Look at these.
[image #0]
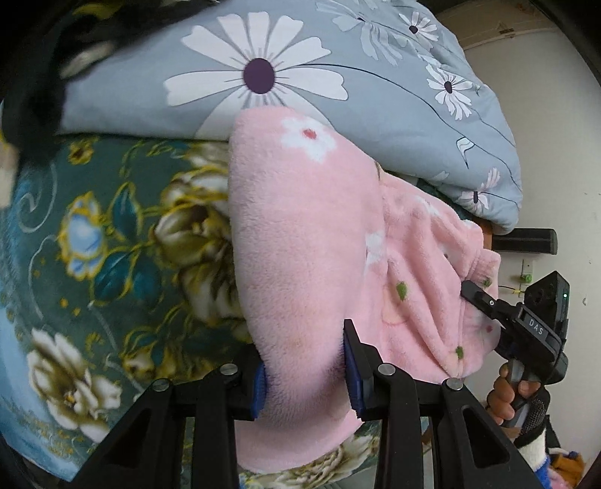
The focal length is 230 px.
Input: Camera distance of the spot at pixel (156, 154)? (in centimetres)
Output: Depth: 17cm.
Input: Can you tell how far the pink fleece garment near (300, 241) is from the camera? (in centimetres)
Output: About 9cm from the camera.
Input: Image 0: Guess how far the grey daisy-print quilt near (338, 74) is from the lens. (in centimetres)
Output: Around 19cm.
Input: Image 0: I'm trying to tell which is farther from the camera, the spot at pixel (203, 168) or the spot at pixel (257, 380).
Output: The spot at pixel (203, 168), by depth.
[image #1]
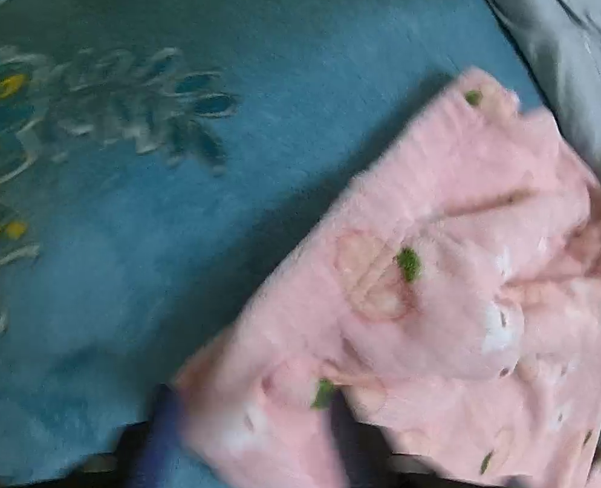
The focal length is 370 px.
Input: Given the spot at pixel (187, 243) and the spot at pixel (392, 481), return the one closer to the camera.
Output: Pretty sure it's the spot at pixel (392, 481).
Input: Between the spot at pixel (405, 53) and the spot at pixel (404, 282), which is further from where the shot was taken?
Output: The spot at pixel (405, 53), by depth.
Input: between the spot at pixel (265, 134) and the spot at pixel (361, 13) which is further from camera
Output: The more distant is the spot at pixel (361, 13).
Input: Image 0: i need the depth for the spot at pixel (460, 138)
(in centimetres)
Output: Looks like 27cm.
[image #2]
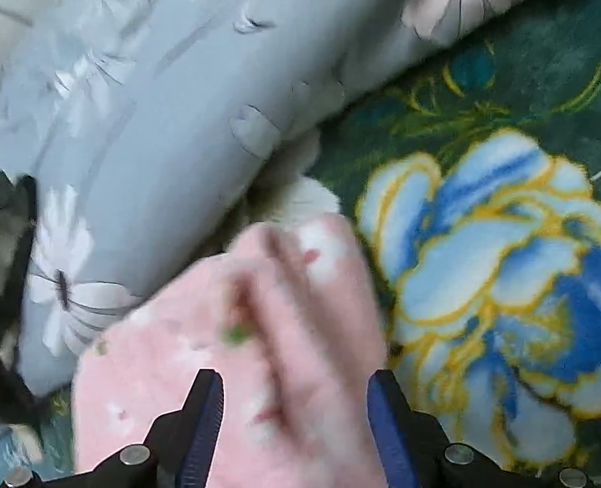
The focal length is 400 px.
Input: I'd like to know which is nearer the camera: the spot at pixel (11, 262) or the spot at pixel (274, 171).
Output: The spot at pixel (274, 171) is the nearer one.
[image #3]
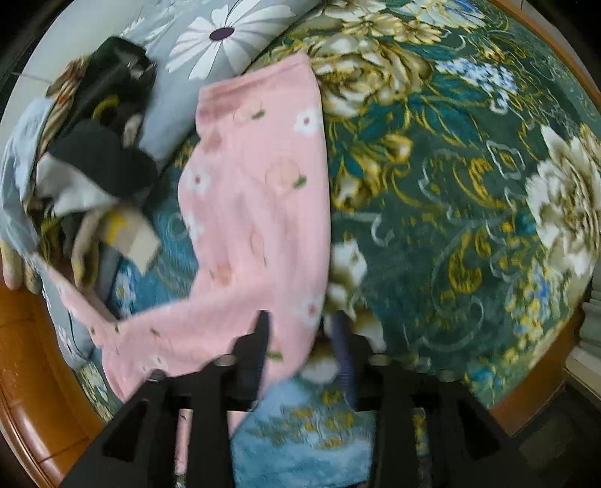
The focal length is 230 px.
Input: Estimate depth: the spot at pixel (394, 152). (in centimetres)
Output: Maybe 19cm.
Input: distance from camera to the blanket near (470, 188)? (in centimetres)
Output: 17cm from the camera.
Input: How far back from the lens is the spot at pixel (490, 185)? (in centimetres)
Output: Its depth is about 16cm.
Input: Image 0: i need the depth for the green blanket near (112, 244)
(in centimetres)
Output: I'd estimate 16cm.
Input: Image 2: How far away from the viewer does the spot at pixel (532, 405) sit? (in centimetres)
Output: Roughly 17cm.
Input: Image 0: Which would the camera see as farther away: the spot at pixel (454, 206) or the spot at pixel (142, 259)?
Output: That's the spot at pixel (454, 206).
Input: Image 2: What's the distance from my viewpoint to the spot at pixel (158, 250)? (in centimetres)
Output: It's about 27cm away.
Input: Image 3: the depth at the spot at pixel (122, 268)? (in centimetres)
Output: The camera is 33cm from the spot at pixel (122, 268).
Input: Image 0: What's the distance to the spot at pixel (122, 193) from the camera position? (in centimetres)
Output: I'd say 16cm.
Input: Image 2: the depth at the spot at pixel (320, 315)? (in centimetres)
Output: Roughly 19cm from the viewpoint.
